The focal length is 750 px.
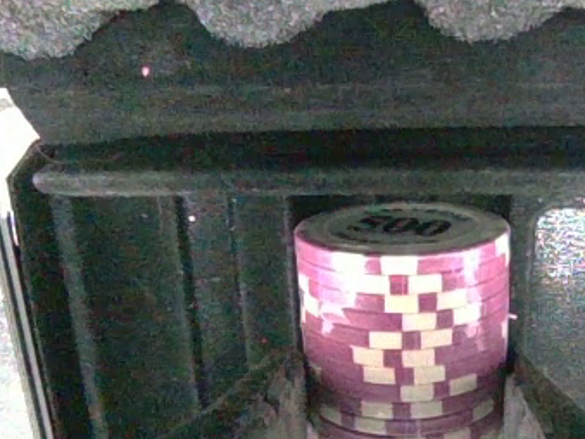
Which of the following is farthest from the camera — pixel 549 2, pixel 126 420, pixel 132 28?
pixel 126 420

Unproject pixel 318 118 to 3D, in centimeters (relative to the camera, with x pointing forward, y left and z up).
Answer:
(12.9, -0.5, 1.7)

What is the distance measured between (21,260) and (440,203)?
0.265 feet

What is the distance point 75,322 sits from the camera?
0.160 metres

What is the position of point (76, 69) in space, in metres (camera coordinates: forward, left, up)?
(0.129, 0.034, 0.024)

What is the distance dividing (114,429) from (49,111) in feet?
0.236

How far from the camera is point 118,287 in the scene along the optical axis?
164 mm

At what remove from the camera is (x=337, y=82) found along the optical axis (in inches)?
4.78

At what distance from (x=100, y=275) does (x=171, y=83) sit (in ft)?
0.169

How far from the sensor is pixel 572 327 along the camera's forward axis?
158 mm

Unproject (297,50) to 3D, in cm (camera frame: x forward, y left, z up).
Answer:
(12.1, -0.1, 2.6)

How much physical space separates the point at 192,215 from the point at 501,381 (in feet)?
0.249

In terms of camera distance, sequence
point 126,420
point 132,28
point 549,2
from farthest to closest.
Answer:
point 126,420, point 132,28, point 549,2

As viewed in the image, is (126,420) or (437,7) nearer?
(437,7)

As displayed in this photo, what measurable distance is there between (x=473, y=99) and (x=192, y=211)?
72mm

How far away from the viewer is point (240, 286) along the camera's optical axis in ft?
0.558

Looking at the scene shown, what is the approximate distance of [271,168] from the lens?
127 mm

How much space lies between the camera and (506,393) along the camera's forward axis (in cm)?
12.4

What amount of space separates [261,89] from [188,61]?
0.040 ft

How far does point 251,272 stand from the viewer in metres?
0.168

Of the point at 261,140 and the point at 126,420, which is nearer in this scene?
the point at 261,140

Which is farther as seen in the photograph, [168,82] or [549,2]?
[168,82]

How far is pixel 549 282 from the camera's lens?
15.6 cm
